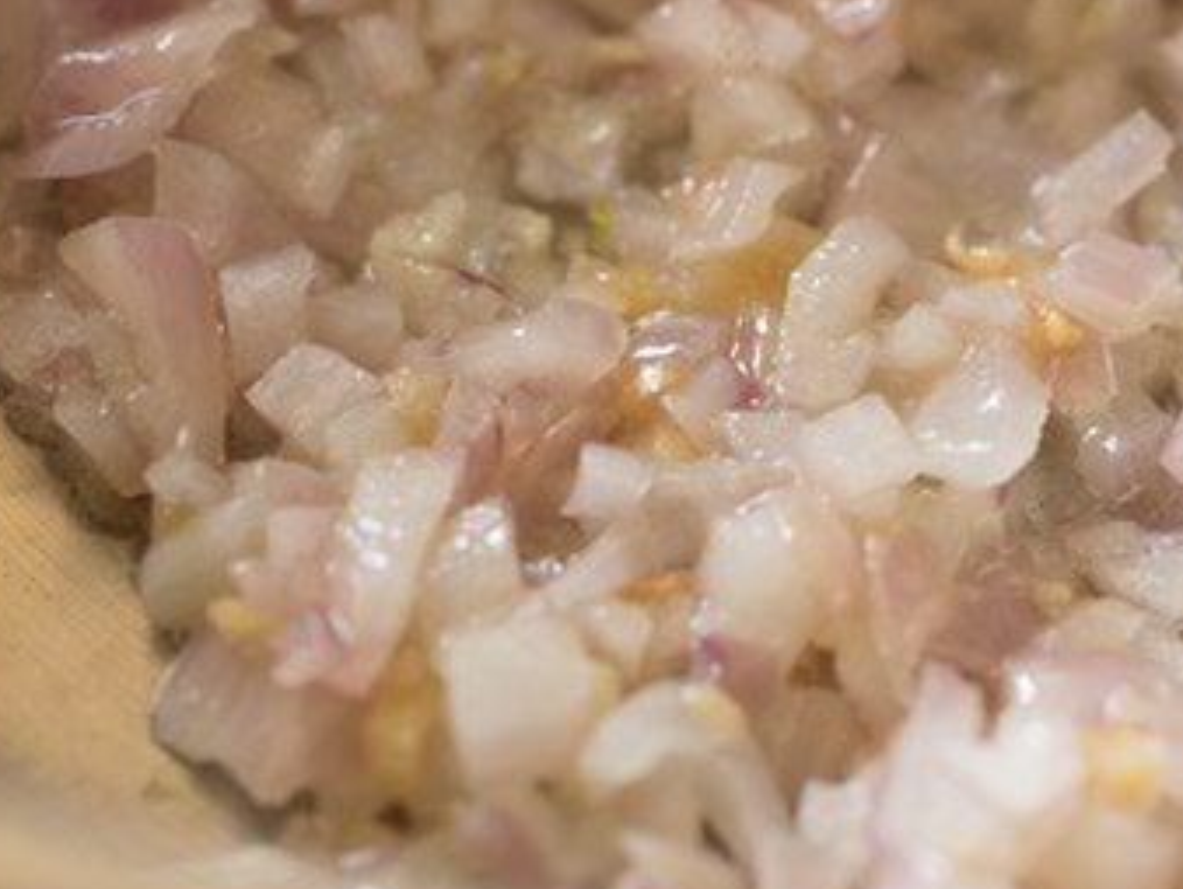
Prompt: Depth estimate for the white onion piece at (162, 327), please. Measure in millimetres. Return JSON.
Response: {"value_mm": 222}

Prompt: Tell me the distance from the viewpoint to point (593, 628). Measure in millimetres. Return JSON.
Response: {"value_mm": 209}

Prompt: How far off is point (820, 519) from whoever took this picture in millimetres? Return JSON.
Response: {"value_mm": 212}

